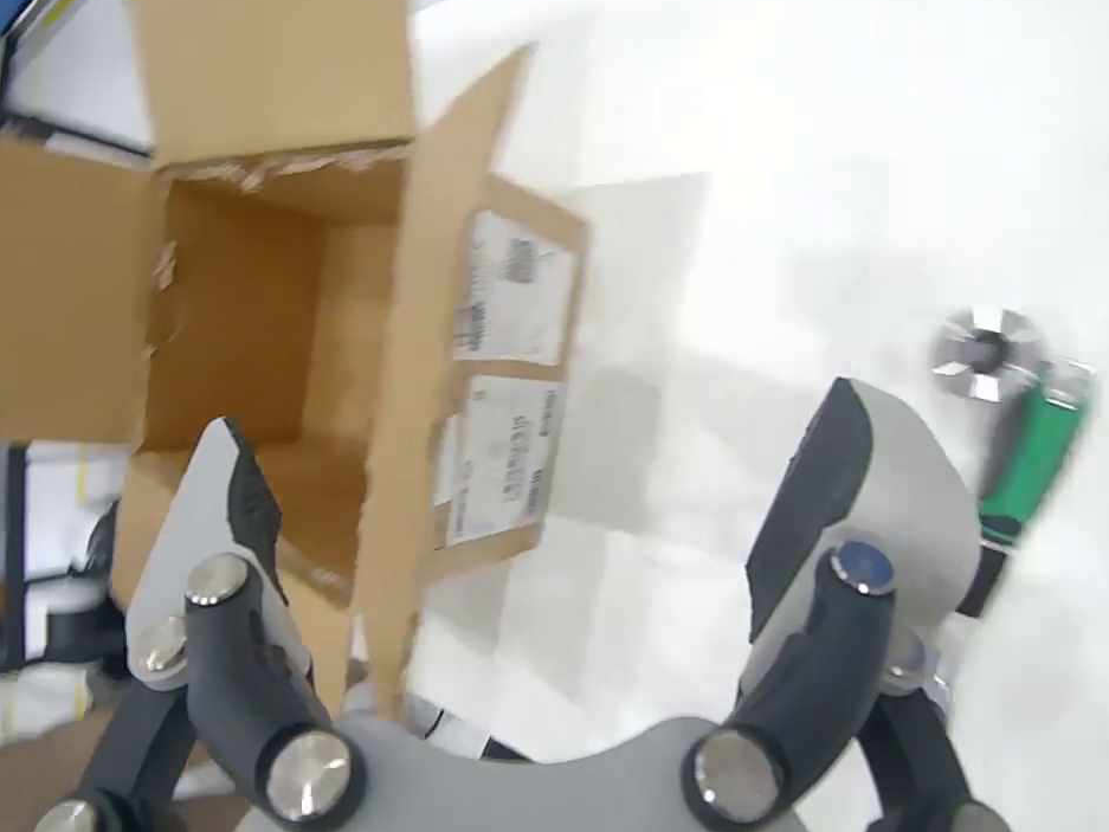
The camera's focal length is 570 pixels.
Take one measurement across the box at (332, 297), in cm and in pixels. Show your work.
Real size ~ 42.4 cm
Edge pixels: (148, 101), (540, 517)
Size in pixels = sqrt((540 - 148)**2 + (517 - 101)**2) = 572 px
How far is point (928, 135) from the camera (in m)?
0.279
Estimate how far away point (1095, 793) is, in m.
0.235
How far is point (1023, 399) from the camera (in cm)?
25.3
